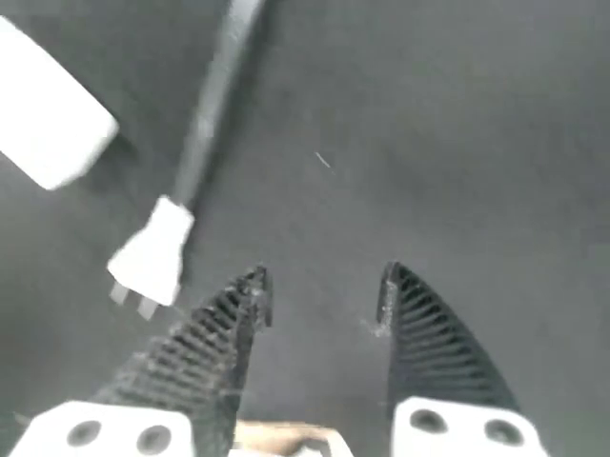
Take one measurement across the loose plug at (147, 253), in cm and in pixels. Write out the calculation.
True span ≈ 2.5 cm
Edges: (126, 241), (180, 273)
Span in the image = √((180 − 126)² + (273 − 241)²) = 63 px
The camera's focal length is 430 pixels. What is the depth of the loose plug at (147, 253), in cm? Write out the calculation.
Distance from the camera = focal length × true span ÷ span in the image = 430 × 2.5 ÷ 63 = 17.1 cm
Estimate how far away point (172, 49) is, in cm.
14.7
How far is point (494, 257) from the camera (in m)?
0.174
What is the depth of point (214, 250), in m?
0.178
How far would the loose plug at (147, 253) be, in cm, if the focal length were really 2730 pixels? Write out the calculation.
Distance from the camera = focal length × true span ÷ span in the image = 2730 × 2.5 ÷ 63 = 108.3 cm
